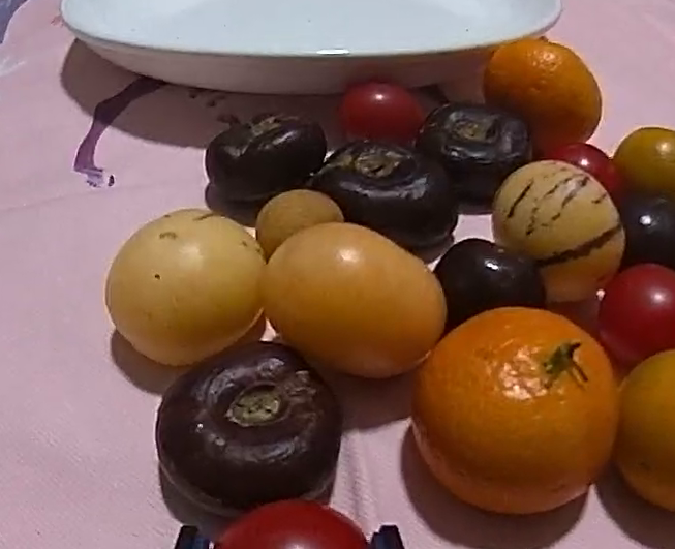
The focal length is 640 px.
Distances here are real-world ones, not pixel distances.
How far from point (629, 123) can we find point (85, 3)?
27.5cm

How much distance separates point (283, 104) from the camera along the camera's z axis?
0.265 meters

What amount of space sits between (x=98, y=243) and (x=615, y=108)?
235 mm

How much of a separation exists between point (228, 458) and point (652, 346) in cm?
11.1

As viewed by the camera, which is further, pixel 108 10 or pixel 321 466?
pixel 108 10

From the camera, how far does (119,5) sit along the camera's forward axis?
0.325m

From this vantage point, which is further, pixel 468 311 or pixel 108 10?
pixel 108 10

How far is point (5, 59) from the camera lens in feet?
1.084

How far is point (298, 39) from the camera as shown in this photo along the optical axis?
30.6cm

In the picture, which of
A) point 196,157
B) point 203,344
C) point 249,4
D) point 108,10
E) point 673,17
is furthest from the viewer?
point 673,17

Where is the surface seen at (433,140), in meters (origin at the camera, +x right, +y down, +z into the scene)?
(0.033, -0.047, 0.215)

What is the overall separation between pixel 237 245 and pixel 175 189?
0.249 ft

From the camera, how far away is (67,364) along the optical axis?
6.52 inches

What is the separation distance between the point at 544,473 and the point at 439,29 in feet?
0.859

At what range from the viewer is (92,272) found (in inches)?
7.60

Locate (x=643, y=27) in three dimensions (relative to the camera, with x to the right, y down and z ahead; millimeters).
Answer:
(200, -169, 362)

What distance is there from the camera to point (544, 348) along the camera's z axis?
0.123m

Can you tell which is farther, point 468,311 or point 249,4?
point 249,4

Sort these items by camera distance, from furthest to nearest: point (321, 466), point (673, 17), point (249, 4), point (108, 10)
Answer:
point (673, 17), point (249, 4), point (108, 10), point (321, 466)

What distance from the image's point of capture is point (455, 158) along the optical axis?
20.9cm

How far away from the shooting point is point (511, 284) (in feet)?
0.516

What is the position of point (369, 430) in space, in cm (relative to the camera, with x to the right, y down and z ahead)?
(0.8, 3.8, 15.1)

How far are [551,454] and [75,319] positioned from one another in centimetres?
13.7
